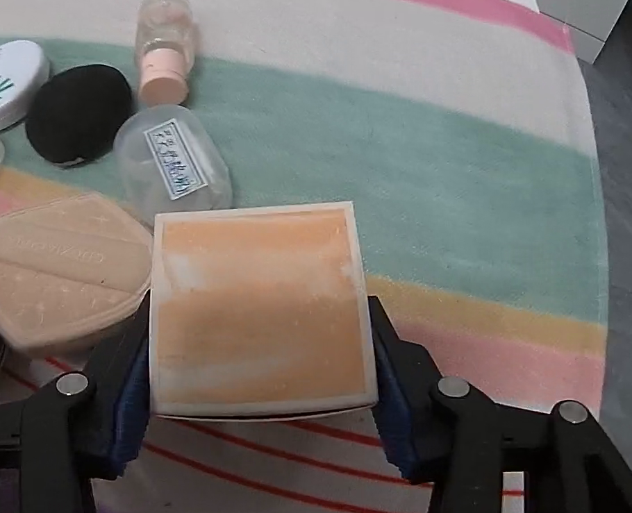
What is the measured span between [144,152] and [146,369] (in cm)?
9.1

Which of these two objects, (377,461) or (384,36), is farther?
(384,36)

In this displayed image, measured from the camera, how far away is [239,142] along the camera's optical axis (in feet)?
0.548

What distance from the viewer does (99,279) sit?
0.126 metres

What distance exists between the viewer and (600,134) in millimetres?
790

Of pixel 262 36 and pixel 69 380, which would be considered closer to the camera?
pixel 69 380

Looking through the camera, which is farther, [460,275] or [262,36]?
[262,36]

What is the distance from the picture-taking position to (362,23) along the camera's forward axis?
19.9 cm

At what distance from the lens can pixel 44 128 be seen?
0.157 metres

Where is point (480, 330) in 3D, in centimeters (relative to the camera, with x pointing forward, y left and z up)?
(14.6, -5.9, -2.8)

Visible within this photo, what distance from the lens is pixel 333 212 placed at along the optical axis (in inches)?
4.14

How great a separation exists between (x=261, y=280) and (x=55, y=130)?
0.131 m

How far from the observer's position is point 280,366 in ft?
0.300

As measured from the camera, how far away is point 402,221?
0.521 ft

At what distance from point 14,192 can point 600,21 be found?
3.775 feet

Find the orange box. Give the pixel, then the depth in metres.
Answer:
(259, 311), 0.095 metres

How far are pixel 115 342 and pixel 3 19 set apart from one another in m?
0.260

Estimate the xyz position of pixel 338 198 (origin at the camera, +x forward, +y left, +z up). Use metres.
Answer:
(0.161, -0.009, 0.022)
